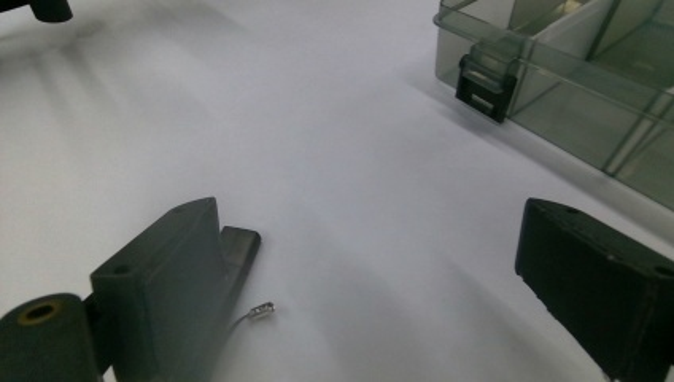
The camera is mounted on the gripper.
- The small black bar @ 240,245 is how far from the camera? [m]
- About 0.135 meters.
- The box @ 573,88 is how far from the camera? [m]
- About 0.128 meters.
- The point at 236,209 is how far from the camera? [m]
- About 0.155 meters.
